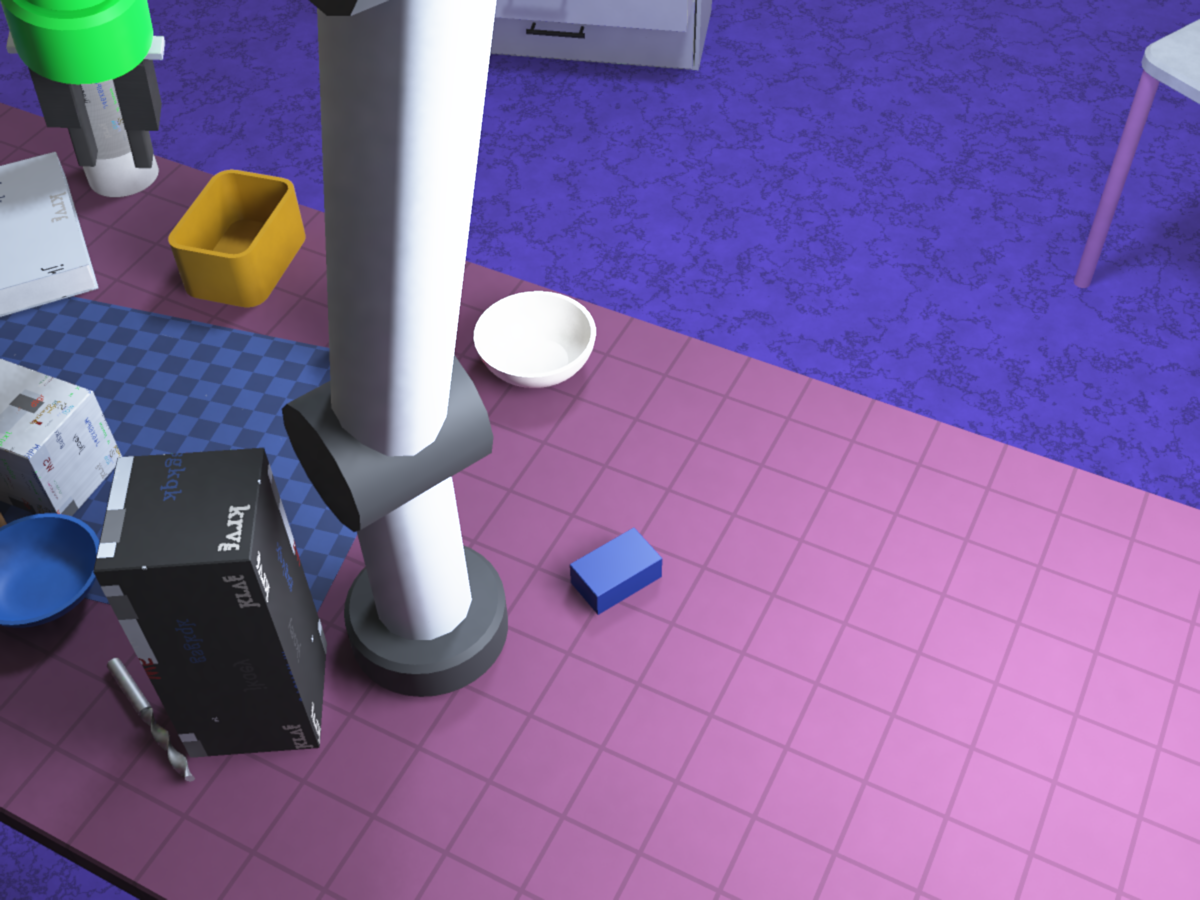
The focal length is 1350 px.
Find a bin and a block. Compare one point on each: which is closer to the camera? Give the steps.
Bin: pixel (232, 231), depth ≈ 113.0 cm
Block: pixel (616, 570), depth ≈ 87.2 cm
Comparison: 87.2 < 113.0
Closer: block
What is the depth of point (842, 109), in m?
2.716
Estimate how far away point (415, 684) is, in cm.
82.3
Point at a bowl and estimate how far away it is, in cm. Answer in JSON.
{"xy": [44, 568], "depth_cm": 90.4}
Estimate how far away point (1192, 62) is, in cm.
200.5
